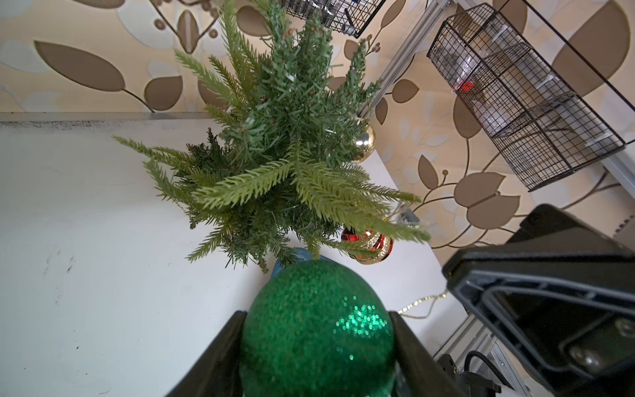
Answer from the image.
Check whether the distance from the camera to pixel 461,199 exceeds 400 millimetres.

yes

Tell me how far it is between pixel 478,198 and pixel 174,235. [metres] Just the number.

0.749

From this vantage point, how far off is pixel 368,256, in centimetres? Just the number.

25.4

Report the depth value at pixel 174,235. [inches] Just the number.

16.2

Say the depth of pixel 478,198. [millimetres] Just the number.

618

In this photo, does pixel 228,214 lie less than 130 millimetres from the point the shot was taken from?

no

